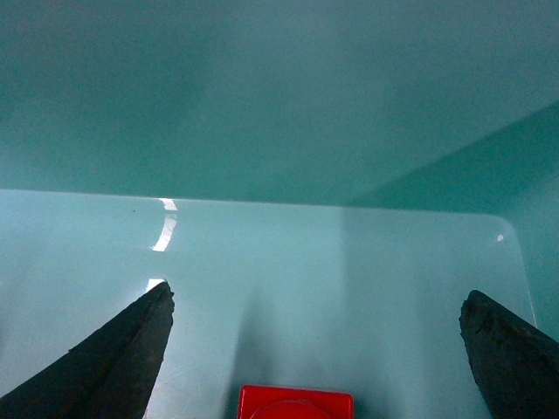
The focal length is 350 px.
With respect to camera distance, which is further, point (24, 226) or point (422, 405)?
point (24, 226)

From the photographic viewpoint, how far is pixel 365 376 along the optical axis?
0.12 meters

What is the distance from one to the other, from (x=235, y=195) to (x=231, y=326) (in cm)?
5.4

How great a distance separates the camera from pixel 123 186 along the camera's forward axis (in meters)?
0.15

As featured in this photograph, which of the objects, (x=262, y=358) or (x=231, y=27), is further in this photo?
(x=262, y=358)

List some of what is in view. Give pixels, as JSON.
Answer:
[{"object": "block", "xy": [296, 402]}]

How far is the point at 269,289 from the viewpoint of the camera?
0.14 m

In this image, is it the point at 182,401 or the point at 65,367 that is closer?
the point at 65,367

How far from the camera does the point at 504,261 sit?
0.459 ft

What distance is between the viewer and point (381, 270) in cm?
14.0

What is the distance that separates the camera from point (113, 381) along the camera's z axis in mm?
72

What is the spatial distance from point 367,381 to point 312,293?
3.6 centimetres

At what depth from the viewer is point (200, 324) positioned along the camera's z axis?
0.14 metres

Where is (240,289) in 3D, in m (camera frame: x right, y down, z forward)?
(-0.017, 0.029, 0.140)

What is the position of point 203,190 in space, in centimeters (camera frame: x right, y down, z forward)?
(-3.5, -1.2, 15.1)

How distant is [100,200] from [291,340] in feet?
0.35

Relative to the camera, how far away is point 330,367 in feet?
0.41

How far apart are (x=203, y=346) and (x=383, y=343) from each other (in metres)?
0.07
